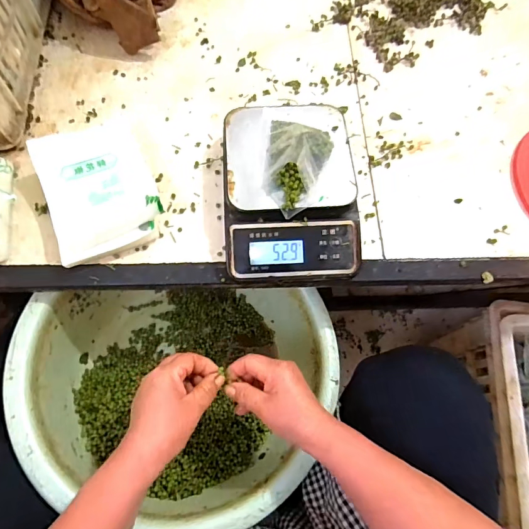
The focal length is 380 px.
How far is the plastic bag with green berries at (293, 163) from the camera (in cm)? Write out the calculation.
Opposite edges: (288, 121), (288, 219)
Real size: about 10.8 cm
Size in pixels = 219 - 121 = 98 px
Depth = focal length * real size / size in pixels = 380 * 10.8 / 98 = 41.9 cm
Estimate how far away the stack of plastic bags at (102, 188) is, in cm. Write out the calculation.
Opposite edges: (81, 130), (116, 251)
Real size: about 14.6 cm
Size in pixels = sqrt((116 - 81)^2 + (251 - 130)^2) = 126 px
Depth = focal length * real size / size in pixels = 380 * 14.6 / 126 = 44.0 cm
